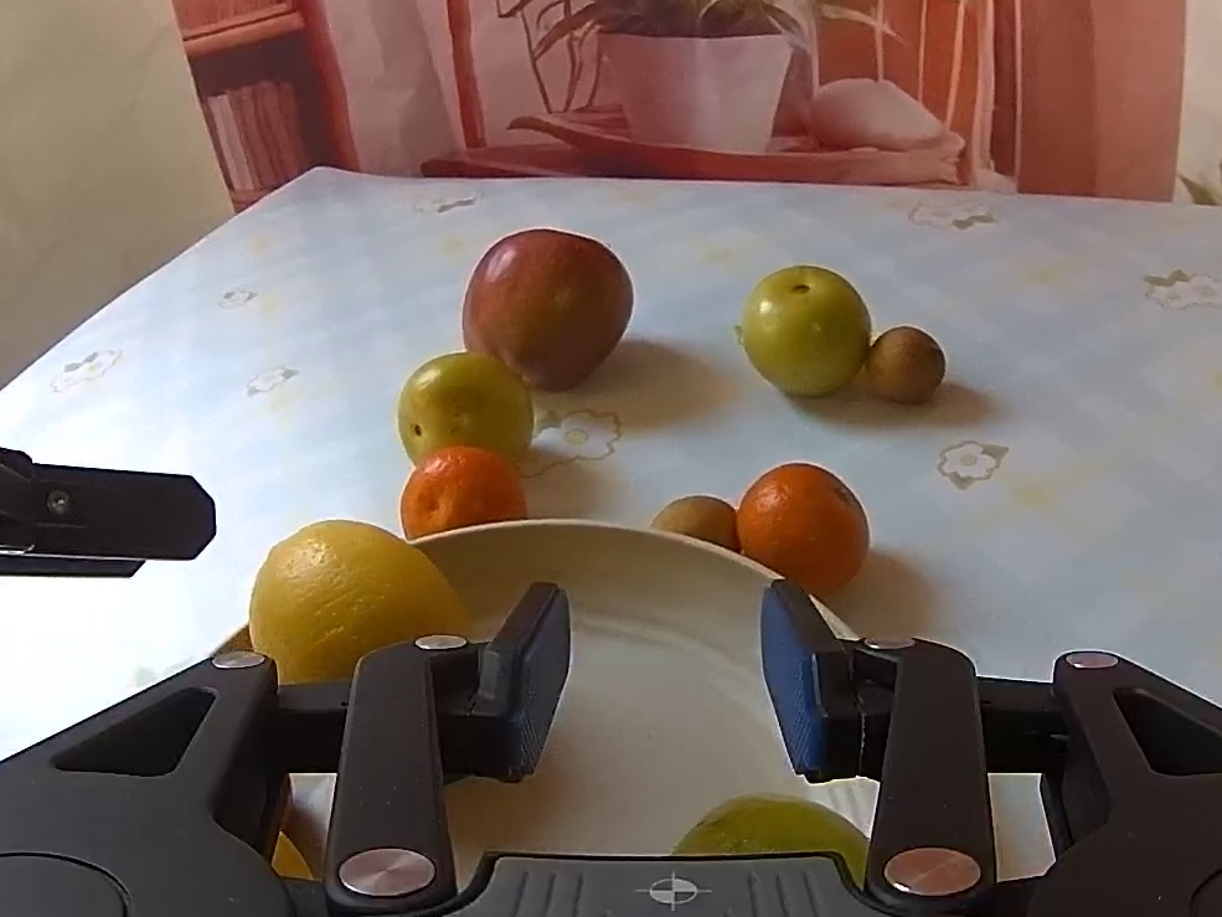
The estimated width of the green fruit at pixel (x=804, y=325) is 4.8 centimeters.
Of the plate at pixel (x=666, y=729) and the green fruit at pixel (x=804, y=325), the one sitting further away is the green fruit.
The nearer to the camera, of the red apple and the large yellow lemon at pixel (x=343, y=588), is the large yellow lemon.
distance from the red apple at pixel (x=550, y=297) to the large yellow lemon at pixel (x=343, y=588) is roughly 15.8 centimeters
